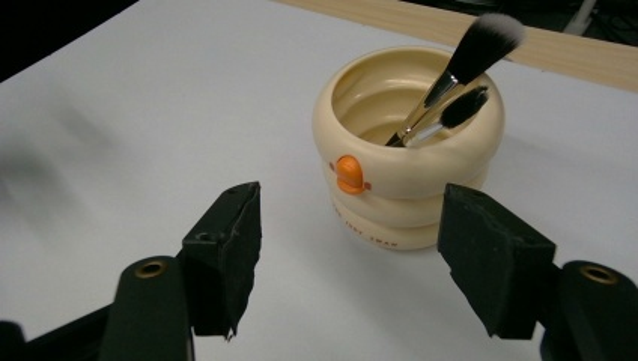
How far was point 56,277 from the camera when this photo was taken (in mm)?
270

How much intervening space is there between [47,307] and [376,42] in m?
0.392

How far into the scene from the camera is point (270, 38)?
0.412 m

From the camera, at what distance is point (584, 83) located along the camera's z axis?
27.8cm

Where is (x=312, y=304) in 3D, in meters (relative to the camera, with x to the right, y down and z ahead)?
(-0.004, 0.082, 0.216)

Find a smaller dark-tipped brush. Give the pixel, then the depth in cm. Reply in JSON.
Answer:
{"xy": [458, 110], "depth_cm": 11.8}

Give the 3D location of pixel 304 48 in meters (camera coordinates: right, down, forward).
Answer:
(-0.016, -0.155, 0.384)

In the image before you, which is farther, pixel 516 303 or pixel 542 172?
pixel 542 172

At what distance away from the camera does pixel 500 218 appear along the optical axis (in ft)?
0.251

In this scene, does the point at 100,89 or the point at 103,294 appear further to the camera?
the point at 100,89

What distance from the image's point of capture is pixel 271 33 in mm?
417

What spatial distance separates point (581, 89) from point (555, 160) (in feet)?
0.277

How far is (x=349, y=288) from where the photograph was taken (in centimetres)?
21.7

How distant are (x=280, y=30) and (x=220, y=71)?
0.096 meters

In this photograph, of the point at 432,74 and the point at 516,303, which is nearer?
the point at 516,303

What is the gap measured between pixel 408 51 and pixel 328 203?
0.122 meters

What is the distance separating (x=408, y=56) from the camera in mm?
197

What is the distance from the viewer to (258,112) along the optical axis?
0.335 meters
